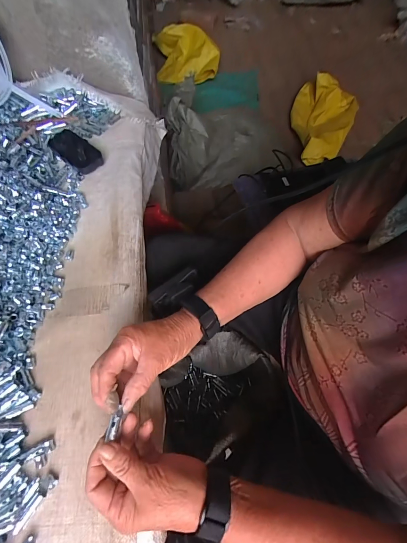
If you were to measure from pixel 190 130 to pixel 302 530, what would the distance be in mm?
1179

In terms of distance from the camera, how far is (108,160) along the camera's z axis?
20.61 inches

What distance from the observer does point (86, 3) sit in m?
0.48

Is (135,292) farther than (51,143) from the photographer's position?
No

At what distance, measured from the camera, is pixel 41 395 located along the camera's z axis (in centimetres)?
36.8

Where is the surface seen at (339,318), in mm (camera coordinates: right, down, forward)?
(145, 50, 309)

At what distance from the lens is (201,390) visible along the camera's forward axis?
0.68 meters

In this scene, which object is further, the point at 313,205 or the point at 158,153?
the point at 158,153

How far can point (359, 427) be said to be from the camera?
11.45 inches

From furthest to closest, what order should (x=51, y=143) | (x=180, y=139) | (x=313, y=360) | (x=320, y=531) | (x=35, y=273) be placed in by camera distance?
(x=180, y=139), (x=51, y=143), (x=35, y=273), (x=313, y=360), (x=320, y=531)

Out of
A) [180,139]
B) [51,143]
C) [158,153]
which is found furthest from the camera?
[180,139]

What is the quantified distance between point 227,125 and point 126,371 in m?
1.24

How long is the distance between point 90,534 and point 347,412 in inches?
11.88

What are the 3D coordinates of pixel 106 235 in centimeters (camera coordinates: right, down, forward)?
(-15.4, -5.7, 46.0)

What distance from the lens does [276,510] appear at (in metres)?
0.27

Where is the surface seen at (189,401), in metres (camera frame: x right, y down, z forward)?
(-0.032, 0.302, 0.674)

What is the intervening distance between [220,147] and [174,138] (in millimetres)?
202

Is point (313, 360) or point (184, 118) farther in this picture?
point (184, 118)

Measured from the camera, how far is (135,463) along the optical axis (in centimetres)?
26.8

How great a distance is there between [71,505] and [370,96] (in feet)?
6.14

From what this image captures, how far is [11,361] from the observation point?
0.37 metres

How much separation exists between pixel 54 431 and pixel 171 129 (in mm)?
1064

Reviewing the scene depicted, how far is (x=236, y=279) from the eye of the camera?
35.9cm
